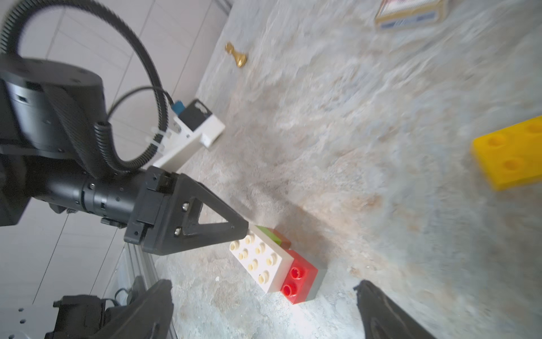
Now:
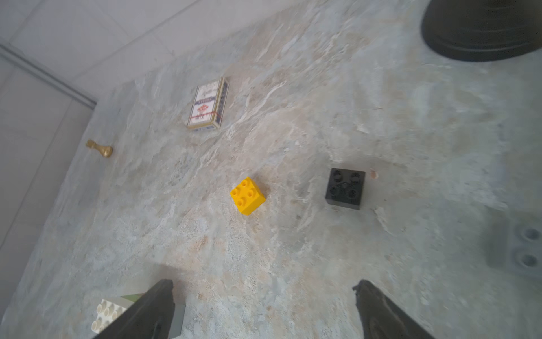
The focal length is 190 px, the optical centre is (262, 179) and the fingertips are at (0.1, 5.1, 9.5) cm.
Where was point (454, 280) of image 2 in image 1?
out of view
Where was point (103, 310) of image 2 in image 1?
[244, 236]
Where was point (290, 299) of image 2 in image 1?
out of view
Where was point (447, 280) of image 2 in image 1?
out of view
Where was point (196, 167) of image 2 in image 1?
[373, 89]
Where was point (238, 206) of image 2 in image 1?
[489, 170]
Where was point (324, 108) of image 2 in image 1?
out of view
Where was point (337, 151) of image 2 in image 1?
out of view
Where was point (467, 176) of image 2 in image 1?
out of view
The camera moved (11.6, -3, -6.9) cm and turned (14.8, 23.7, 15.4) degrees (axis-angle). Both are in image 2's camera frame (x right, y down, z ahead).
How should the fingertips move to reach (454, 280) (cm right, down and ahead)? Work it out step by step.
Match in image 1: out of view, so can't triangulate
Depth: about 14.8 cm
Right of the camera: about 15.0 cm
Down from the camera: about 7.3 cm
From the fingertips = (right, down, depth) - fingertips = (15.0, 7.3, 14.8) - (0.1, 5.1, 9.5) = (14.9, 2.2, 5.3) cm
Between the fingers? no
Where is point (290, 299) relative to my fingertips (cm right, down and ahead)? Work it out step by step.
Match in image 1: out of view, so can't triangulate
Depth: about 19.6 cm
Right of the camera: about 2.8 cm
Down from the camera: about 11.5 cm
From the fingertips = (right, down, depth) - fingertips = (2.8, 11.5, 19.6) - (0.1, 5.1, 9.5) = (2.7, 6.4, 10.1) cm
Between the fingers? no
